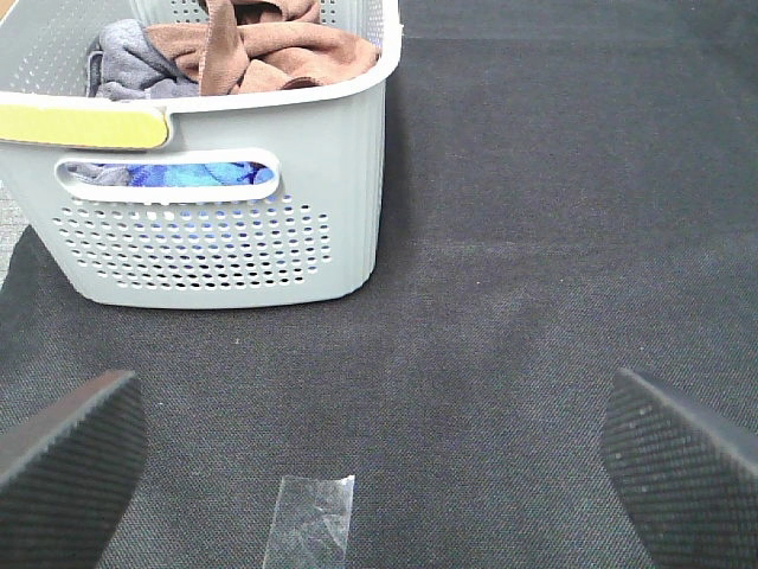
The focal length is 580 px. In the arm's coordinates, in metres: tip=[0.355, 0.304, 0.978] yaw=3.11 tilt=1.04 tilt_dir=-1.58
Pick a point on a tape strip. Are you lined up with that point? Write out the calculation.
Tape strip: at (309, 522)
Where the gripper would land, going straight down: below the image
Offset right in the image ~ -0.041 m
Offset up in the image ~ 0.045 m
Image right, in the arm's axes = (cos(yaw), sin(yaw)) = (cos(3.11), sin(3.11)) = (-1.000, 0.032)
Image up, in the arm's axes = (-sin(yaw), cos(yaw)) = (-0.032, -1.000)
Move = offset right * image right + offset up * image up = -0.041 * (-1.000, 0.032) + 0.045 * (-0.032, -1.000) = (0.040, -0.046) m
Goal = tip + move = (0.355, 0.304) + (0.040, -0.046) = (0.395, 0.258) m
Distance to move = sqrt(0.040**2 + (-0.046)**2) = 0.061 m
Lined up (within 0.02 m)? 0.061 >= 0.02, so no
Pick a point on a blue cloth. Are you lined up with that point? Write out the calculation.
Blue cloth: at (188, 174)
Where the gripper would land, going straight down: below the image
Offset right in the image ~ -0.131 m
Offset up in the image ~ 0.247 m
Image right, in the arm's axes = (cos(yaw), sin(yaw)) = (cos(3.11), sin(3.11)) = (-1.000, 0.032)
Image up, in the arm's axes = (-sin(yaw), cos(yaw)) = (-0.032, -1.000)
Move = offset right * image right + offset up * image up = -0.131 * (-1.000, 0.032) + 0.247 * (-0.032, -1.000) = (0.123, -0.251) m
Goal = tip + move = (0.355, 0.304) + (0.123, -0.251) = (0.478, 0.053) m
Distance to move = sqrt(0.123**2 + (-0.251)**2) = 0.280 m
Lined up (within 0.02 m)? 0.280 >= 0.02, so no
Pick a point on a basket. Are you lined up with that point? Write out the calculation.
Basket: at (224, 236)
Where the gripper would land, going straight down: below the image
Offset right in the image ~ -0.098 m
Offset up in the image ~ 0.193 m
Image right, in the arm's axes = (cos(yaw), sin(yaw)) = (cos(3.11), sin(3.11)) = (-1.000, 0.032)
Image up, in the arm's axes = (-sin(yaw), cos(yaw)) = (-0.032, -1.000)
Move = offset right * image right + offset up * image up = -0.098 * (-1.000, 0.032) + 0.193 * (-0.032, -1.000) = (0.092, -0.196) m
Goal = tip + move = (0.355, 0.304) + (0.092, -0.196) = (0.447, 0.108) m
Distance to move = sqrt(0.092**2 + (-0.196)**2) = 0.217 m
Lined up (within 0.02 m)? 0.217 >= 0.02, so no
